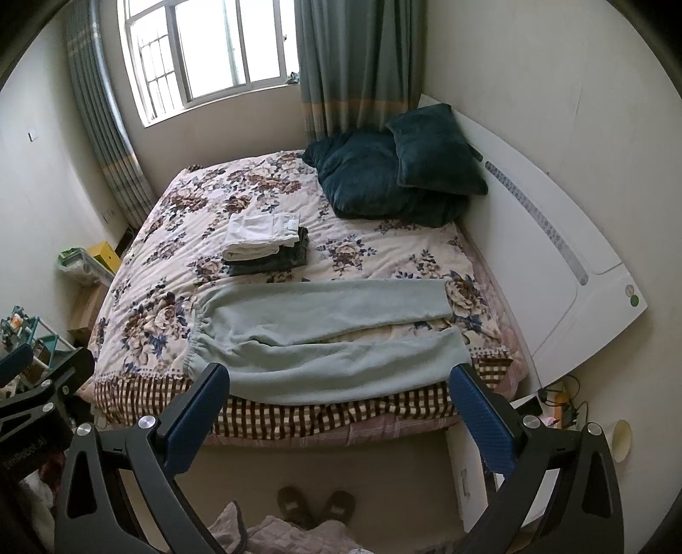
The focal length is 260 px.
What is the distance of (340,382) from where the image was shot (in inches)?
32.11

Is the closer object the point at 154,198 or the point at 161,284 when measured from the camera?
the point at 161,284

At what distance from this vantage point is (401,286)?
3.493 feet

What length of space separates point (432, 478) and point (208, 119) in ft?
10.264

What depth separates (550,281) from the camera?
0.754 metres

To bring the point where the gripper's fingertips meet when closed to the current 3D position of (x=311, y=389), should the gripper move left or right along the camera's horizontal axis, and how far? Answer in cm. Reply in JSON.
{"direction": "left", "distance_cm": 9.1}

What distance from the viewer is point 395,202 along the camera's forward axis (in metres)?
1.236

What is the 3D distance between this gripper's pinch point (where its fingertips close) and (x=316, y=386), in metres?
0.740

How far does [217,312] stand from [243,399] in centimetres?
41.3

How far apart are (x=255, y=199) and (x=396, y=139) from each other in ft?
3.113

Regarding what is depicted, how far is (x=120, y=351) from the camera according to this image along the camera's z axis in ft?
2.902

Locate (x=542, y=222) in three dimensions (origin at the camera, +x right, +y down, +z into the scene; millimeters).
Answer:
(801, -266, 772)

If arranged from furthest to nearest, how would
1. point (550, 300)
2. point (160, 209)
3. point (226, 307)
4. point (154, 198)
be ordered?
point (154, 198), point (160, 209), point (226, 307), point (550, 300)

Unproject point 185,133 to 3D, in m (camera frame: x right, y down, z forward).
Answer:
(-1.455, -1.483, 1.830)

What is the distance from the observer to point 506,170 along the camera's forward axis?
93.8cm

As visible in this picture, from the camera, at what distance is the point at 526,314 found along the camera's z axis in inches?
35.31

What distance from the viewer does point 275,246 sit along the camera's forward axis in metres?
1.052

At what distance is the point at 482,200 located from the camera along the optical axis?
3.784 feet

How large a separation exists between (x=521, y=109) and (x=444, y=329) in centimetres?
104.8

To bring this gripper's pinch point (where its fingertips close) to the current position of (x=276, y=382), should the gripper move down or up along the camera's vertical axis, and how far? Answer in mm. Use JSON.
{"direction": "down", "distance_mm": 266}

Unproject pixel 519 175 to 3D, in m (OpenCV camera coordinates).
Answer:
(0.787, -0.500, 0.858)

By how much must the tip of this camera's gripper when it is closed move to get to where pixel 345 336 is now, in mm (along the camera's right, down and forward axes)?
(21, 135, 816)

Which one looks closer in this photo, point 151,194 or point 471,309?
point 471,309

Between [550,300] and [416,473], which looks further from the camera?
[416,473]

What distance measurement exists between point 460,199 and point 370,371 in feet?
3.355

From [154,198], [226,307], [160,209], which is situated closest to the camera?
[226,307]

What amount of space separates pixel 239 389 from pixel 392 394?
1.650ft
